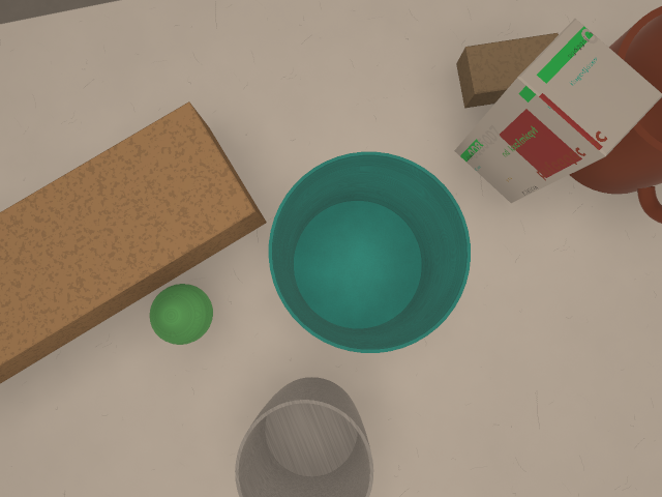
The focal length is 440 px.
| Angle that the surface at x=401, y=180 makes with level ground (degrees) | 90 |
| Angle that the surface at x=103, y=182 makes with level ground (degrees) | 0 |
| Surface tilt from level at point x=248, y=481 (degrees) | 89 |
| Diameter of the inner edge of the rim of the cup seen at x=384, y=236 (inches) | 3.5 |
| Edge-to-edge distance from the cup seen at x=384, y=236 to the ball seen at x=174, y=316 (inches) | 2.2 |
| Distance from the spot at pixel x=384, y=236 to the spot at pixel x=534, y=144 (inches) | 4.4 |
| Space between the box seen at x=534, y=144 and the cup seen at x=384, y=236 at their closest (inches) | 2.4 |
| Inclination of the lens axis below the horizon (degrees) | 85 |
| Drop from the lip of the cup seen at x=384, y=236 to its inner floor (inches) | 4.1 |
